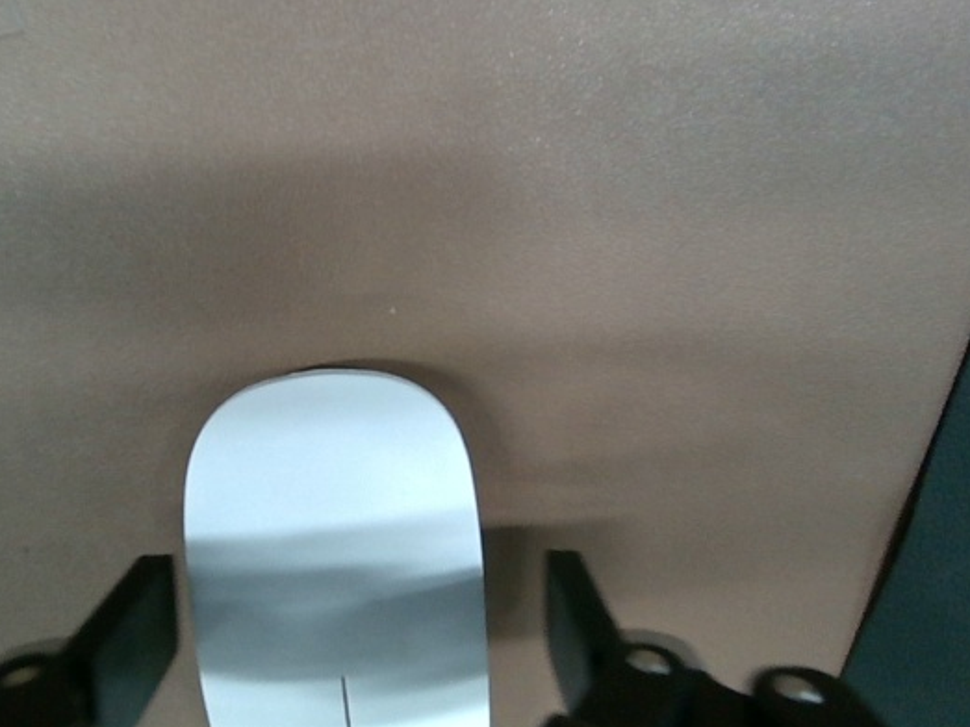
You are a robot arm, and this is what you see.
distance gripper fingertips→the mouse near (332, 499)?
around 3.3 cm
